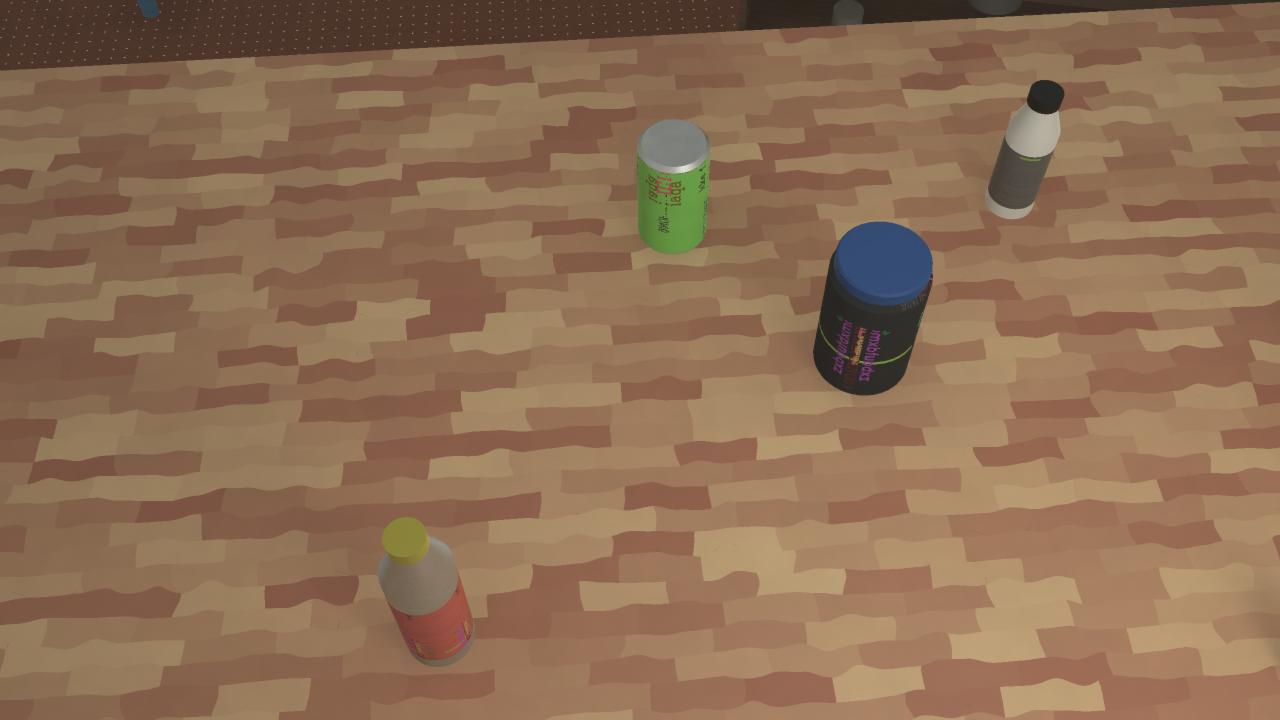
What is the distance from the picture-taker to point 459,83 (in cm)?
134.4

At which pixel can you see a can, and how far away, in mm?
[673, 185], 1126 mm

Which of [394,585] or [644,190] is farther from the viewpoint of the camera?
[644,190]

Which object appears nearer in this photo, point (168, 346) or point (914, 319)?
point (914, 319)

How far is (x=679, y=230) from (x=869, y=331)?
0.756ft

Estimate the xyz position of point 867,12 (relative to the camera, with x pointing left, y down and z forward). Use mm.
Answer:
(-336, -513, 1865)

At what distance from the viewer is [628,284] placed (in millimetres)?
1193

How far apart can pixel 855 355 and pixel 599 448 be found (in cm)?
23.3

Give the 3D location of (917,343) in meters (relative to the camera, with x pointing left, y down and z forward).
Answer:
(-0.253, -0.015, 1.153)

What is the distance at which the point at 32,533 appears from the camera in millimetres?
1054

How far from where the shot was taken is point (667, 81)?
1.343 metres

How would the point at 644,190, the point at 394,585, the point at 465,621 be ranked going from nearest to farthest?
the point at 394,585 < the point at 465,621 < the point at 644,190

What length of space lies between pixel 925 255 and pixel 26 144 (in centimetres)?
91.7

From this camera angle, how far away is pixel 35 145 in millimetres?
1299

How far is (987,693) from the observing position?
0.972 metres

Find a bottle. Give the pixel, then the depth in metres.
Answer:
(425, 594), 0.882 metres

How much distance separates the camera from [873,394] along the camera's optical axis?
111.5 centimetres

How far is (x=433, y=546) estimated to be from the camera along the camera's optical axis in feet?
2.892

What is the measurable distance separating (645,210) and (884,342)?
0.871 feet
